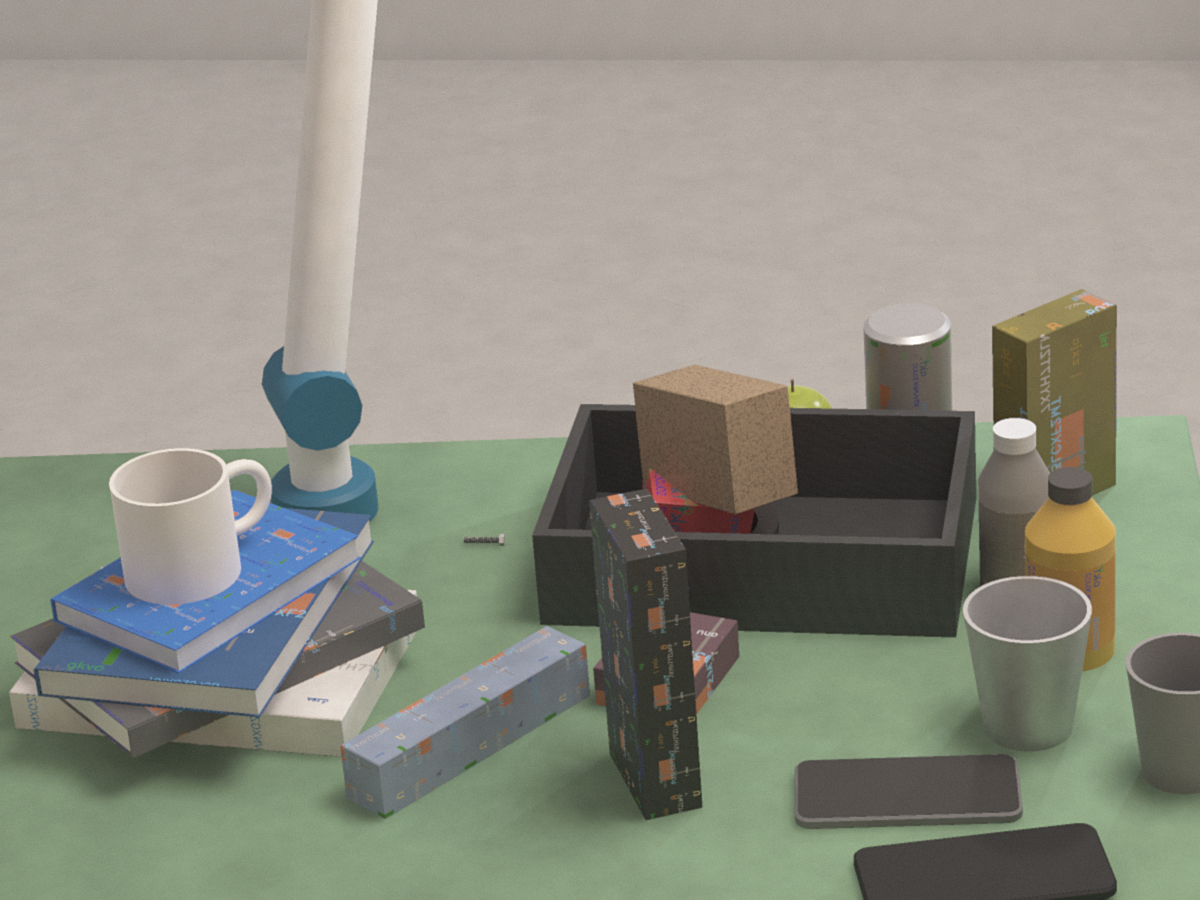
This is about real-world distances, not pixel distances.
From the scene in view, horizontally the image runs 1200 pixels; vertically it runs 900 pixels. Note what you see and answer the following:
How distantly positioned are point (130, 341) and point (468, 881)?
2.895m

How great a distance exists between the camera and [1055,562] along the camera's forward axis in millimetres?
2301

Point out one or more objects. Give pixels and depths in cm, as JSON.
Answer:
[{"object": "book", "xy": [210, 623], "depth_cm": 229.1}, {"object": "mug", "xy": [181, 523], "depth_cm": 228.8}]

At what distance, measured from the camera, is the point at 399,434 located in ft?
15.269

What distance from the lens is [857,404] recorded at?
4639 mm

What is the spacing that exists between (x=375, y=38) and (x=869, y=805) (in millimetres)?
3826

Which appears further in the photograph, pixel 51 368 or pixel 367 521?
pixel 51 368

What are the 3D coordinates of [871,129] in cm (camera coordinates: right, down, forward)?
(43.9, -51.8, 546.8)

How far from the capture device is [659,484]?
2469 mm

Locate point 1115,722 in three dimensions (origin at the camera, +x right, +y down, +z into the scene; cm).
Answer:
(34.8, 18.4, 228.1)

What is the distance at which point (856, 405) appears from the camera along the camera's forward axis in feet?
15.212

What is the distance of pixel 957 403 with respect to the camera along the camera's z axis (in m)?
4.622

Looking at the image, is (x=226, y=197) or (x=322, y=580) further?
(x=226, y=197)

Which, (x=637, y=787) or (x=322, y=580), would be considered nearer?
(x=637, y=787)

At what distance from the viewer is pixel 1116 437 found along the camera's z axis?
8.630ft

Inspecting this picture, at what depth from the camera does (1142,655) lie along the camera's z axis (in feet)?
7.248

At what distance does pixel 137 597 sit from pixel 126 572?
0.062 feet

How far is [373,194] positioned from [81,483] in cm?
273.1
